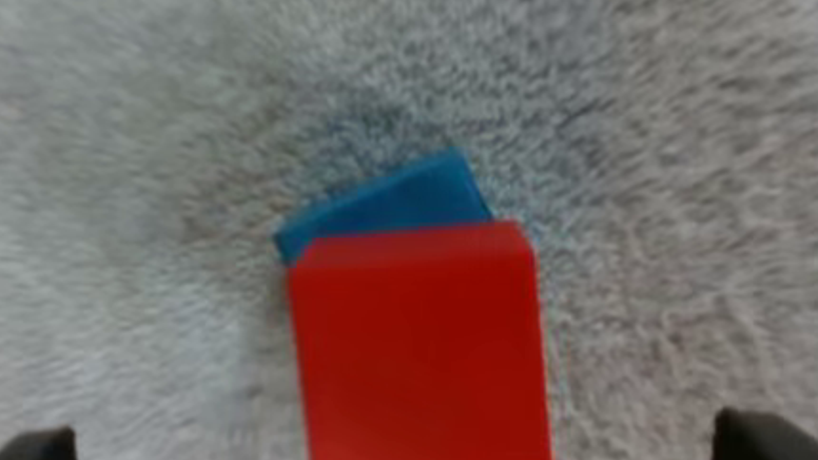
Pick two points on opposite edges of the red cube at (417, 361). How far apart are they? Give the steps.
True size ~ 3.6 cm
Opposite edges: (301, 372), (540, 350)
Apparent size = sqrt((540 - 301)**2 + (372 - 350)**2) = 240 px
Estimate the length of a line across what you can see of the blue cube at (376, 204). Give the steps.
True size ~ 3.5 cm
Opposite edges: (281, 226), (474, 183)
Apparent size = sqrt((474 - 281)**2 + (226 - 183)**2) = 198 px
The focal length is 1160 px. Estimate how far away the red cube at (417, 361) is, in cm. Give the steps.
Depth = focal length * true size / apparent size = 1160 * 3.6 / 240 = 17.4 cm
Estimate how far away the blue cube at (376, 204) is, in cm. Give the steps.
Depth = focal length * true size / apparent size = 1160 * 3.5 / 198 = 20.5 cm
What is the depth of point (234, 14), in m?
0.235
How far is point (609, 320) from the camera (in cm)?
24.1
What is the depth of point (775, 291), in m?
0.238
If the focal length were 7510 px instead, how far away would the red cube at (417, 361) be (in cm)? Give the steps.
Depth = focal length * true size / apparent size = 7510 * 3.6 / 240 = 112.7 cm
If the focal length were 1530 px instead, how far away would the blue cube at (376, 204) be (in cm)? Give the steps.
Depth = focal length * true size / apparent size = 1530 * 3.5 / 198 = 27.0 cm
